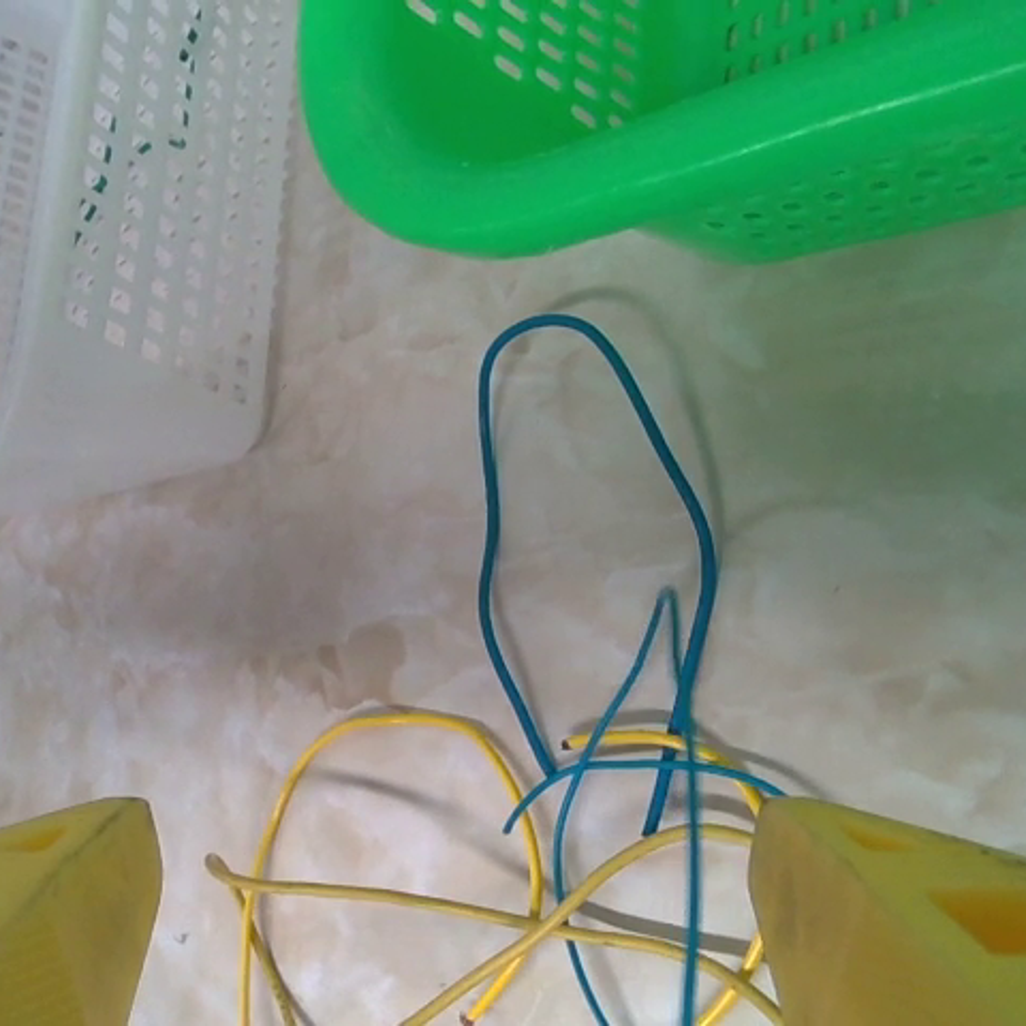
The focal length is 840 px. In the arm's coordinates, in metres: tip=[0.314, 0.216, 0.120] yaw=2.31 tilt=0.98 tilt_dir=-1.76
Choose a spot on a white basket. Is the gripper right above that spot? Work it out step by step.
White basket: pixel (39, 330)
Spot straight below the gripper: (805, 801)
Gap right in the picture ≈ -0.140 m
Gap up in the picture ≈ 0.114 m
Picture right, in the arm's axes = (cos(yaw), sin(yaw)) = (cos(2.31), sin(2.31)) = (-0.674, 0.739)
Picture up, in the arm's axes = (-sin(yaw), cos(yaw)) = (-0.739, -0.674)
Move = gap right * picture right + gap up * picture up = -0.140 * (-0.674, 0.739) + 0.114 * (-0.739, -0.674) = (0.010, -0.180) m
Goal = tip + move = (0.314, 0.216) + (0.010, -0.180) = (0.324, 0.036) m
Distance to move = sqrt(0.010^2 + (-0.180)^2) = 0.180 m
Lined up (within 0.02 m)? 0.180 >= 0.02, so no
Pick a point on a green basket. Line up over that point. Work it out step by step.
Green basket: pixel (747, 129)
Spot straight below the gripper: (805, 801)
Gap right in the picture ≈ 0.037 m (measured in the arm's xy plane; from this camera angle, the point appears left of the landing spot)
Gap up in the picture ≈ 0.081 m
Picture right, in the arm's axes = (cos(yaw), sin(yaw)) = (cos(2.31), sin(2.31)) = (-0.674, 0.739)
Picture up, in the arm's axes = (-sin(yaw), cos(yaw)) = (-0.739, -0.674)
Move = gap right * picture right + gap up * picture up = 0.037 * (-0.674, 0.739) + 0.081 * (-0.739, -0.674) = (-0.085, -0.027) m
Goal = tip + move = (0.314, 0.216) + (-0.085, -0.027) = (0.229, 0.189) m
Distance to move = sqrt((-0.085)^2 + (-0.027)^2) = 0.089 m
Lined up before moving (within 0.02 m)? 0.089 >= 0.02, so no
